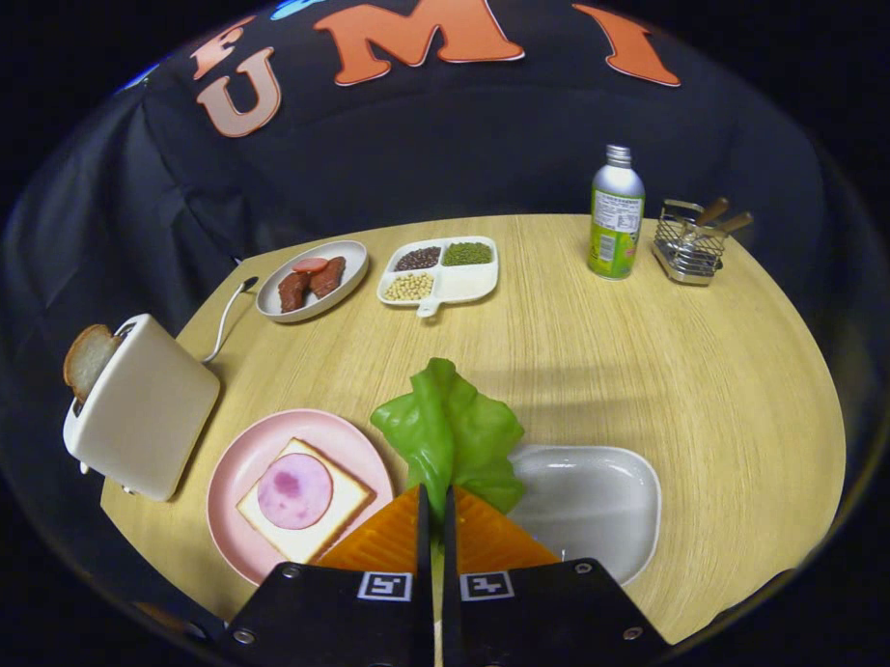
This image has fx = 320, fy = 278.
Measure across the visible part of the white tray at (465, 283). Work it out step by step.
True span ~ 16.4 cm
Opposite edges: (377, 285), (497, 269)
Apparent span = sqrt((497 - 377)**2 + (285 - 269)**2) = 121 px
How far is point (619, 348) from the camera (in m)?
0.28
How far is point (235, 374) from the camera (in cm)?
39.3
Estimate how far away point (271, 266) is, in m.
0.62
